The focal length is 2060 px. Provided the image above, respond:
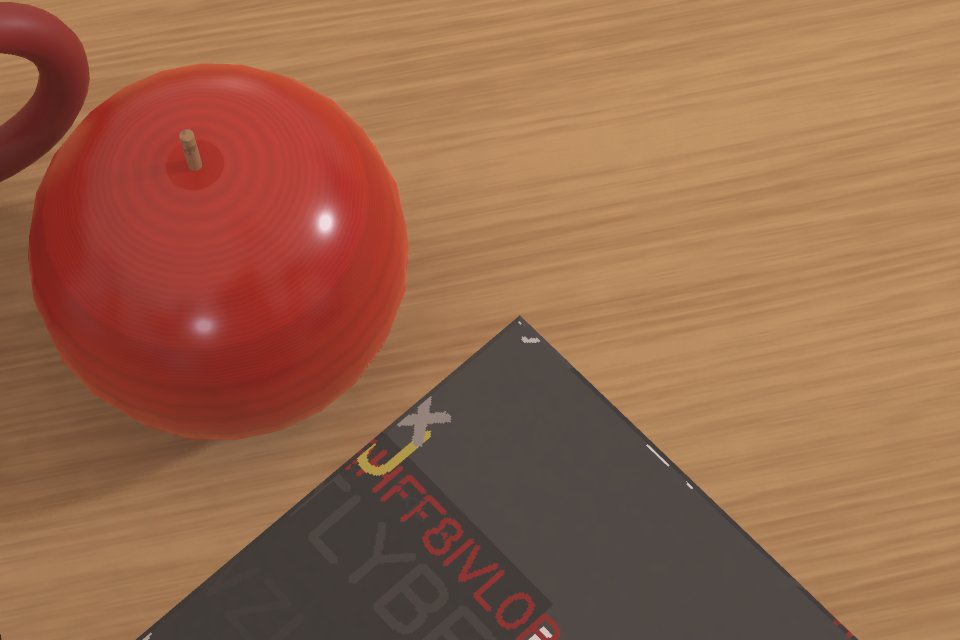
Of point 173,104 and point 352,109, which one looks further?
point 352,109

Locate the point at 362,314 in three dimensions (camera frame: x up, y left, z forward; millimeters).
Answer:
(1, 22, 378)

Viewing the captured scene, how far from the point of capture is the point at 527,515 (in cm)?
22.2

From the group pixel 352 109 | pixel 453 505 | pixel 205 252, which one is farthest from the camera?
pixel 352 109

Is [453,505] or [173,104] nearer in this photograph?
[453,505]

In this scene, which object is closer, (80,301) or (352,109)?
(80,301)

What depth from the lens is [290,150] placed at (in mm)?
370

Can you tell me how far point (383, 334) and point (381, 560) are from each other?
0.17 m

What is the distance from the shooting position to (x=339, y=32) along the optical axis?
1.499 ft

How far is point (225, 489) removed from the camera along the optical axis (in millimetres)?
410

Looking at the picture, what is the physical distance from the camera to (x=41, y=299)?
38.1 centimetres

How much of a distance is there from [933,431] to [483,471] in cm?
20.9

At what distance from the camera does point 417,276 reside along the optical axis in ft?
1.41

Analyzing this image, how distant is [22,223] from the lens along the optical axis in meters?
0.44

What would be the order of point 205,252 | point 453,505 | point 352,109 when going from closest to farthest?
point 453,505 < point 205,252 < point 352,109

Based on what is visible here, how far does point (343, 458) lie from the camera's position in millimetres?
413

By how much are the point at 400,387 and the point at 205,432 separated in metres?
0.05

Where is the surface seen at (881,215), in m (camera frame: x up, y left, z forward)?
(0.022, -0.085, 0.434)

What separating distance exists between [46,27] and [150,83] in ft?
0.08

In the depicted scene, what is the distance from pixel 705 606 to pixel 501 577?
22 millimetres

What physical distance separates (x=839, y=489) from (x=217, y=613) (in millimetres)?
214

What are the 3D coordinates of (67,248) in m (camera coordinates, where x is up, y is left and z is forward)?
(0.013, 0.074, 0.370)

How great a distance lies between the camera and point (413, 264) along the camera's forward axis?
0.43 meters
